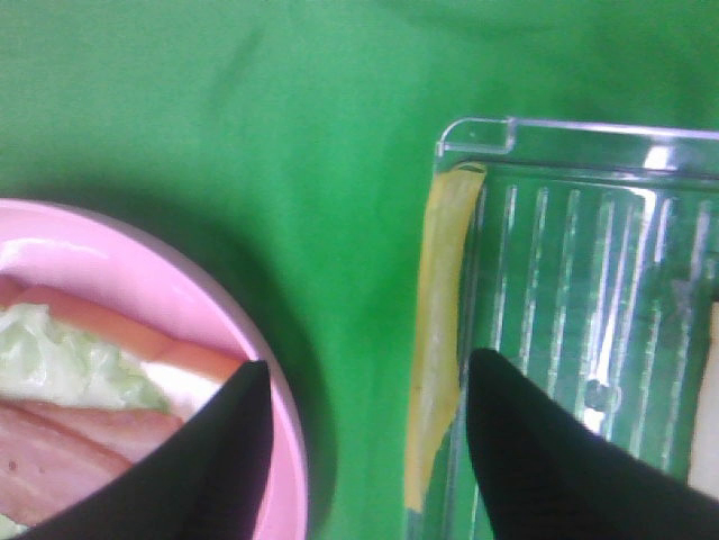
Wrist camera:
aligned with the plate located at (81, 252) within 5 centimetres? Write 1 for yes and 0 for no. 0
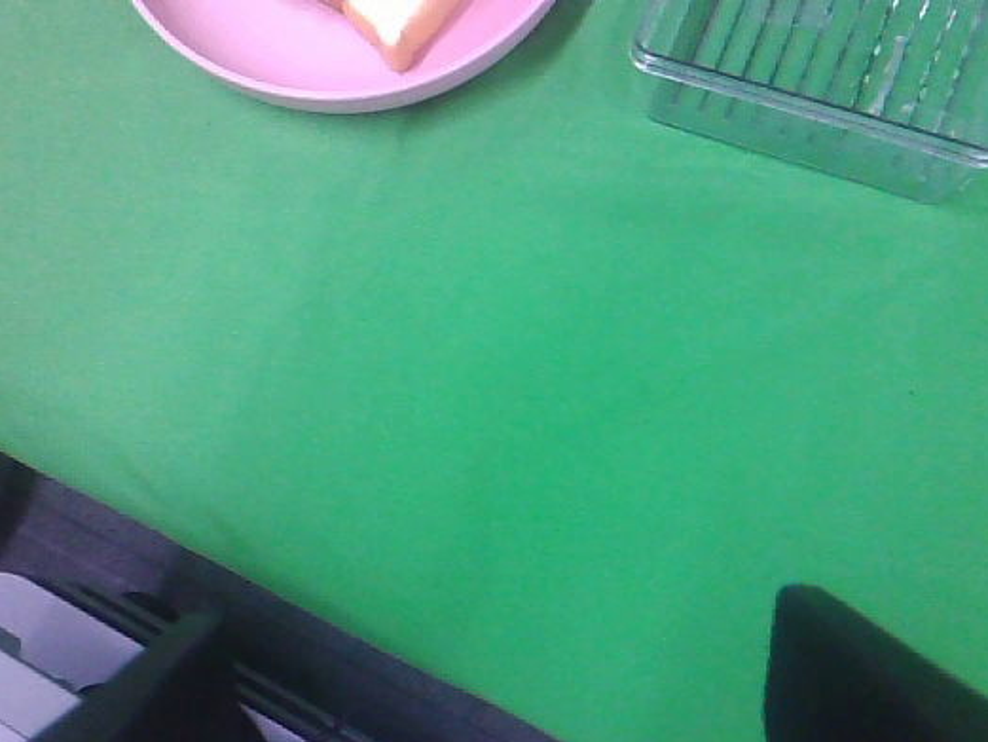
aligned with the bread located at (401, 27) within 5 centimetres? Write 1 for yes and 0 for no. 0
